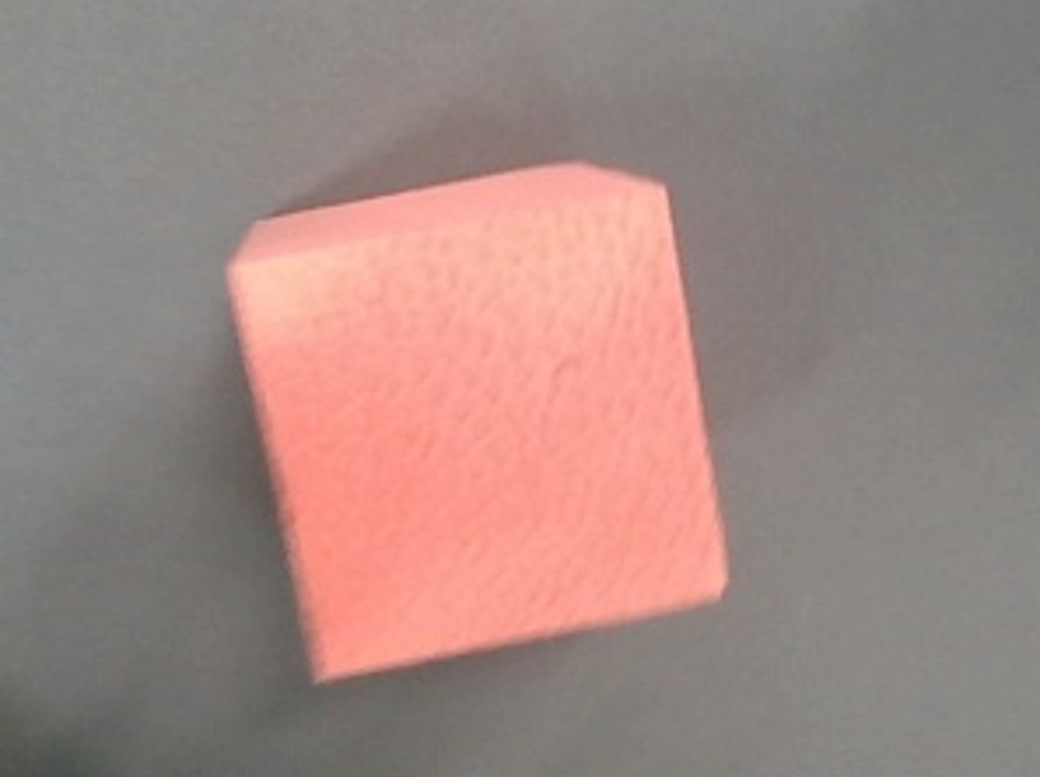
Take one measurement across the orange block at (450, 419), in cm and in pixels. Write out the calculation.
Physical span ≈ 6.0 cm
Endpoints: (272, 453), (695, 374)
Span in pixels = √((695 − 272)² + (453 − 374)²) = 430 px
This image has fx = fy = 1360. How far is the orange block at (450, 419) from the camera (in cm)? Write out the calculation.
Depth = focal length × physical span / span in pixels = 1360 × 6.0 / 430 = 19.0 cm
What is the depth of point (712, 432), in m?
0.252
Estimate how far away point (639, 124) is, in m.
0.240
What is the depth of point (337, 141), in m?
0.236
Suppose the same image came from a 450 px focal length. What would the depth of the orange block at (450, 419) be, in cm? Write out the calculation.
Depth = focal length × physical span / span in pixels = 450 × 6.0 / 430 = 6.3 cm
